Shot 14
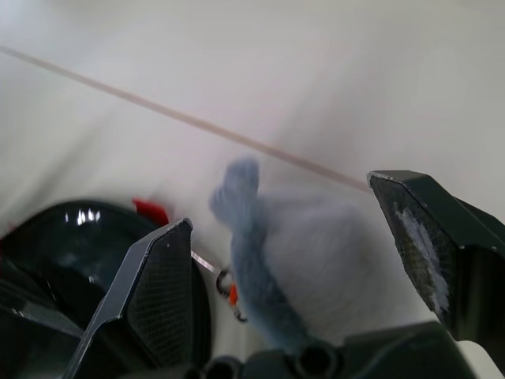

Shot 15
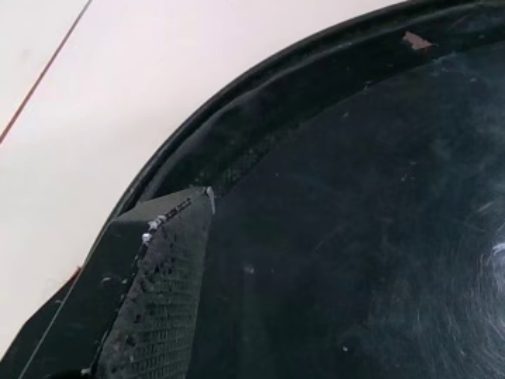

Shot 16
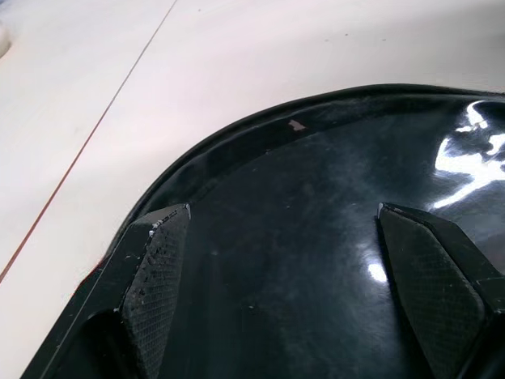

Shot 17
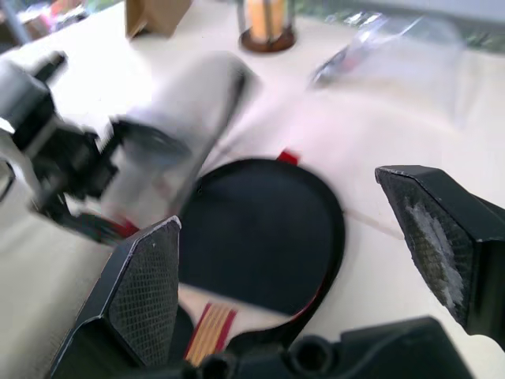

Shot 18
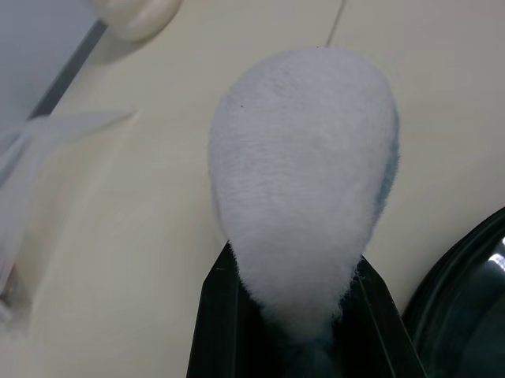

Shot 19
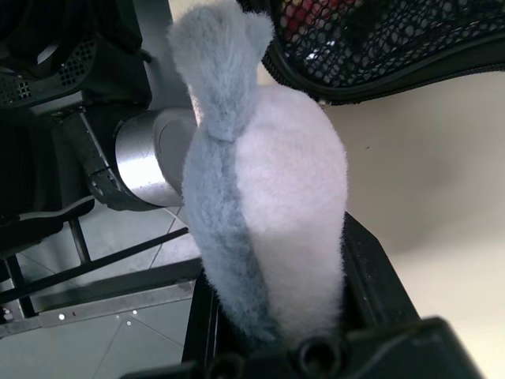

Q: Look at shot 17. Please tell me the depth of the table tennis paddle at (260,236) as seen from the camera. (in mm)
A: 301
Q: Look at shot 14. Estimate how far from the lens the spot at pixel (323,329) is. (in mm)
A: 114
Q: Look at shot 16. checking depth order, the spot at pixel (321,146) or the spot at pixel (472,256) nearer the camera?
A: spot at pixel (472,256)
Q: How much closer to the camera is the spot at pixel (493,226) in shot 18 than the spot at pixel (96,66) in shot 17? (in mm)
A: 461
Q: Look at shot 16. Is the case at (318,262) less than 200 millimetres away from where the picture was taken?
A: Yes
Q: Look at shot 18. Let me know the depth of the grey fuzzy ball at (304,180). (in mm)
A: 57
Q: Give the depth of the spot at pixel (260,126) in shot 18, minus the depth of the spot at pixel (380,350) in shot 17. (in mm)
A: 20
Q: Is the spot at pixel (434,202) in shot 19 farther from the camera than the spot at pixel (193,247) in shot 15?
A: Yes
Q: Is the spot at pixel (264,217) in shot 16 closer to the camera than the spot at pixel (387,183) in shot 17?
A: No
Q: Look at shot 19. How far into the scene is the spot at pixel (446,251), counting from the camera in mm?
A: 158
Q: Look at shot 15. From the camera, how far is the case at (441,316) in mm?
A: 94
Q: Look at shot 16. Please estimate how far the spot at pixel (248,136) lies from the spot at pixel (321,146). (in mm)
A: 32
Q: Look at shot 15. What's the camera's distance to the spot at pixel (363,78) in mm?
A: 134
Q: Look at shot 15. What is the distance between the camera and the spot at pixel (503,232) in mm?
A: 100
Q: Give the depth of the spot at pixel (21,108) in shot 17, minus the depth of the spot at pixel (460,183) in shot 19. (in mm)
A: 47
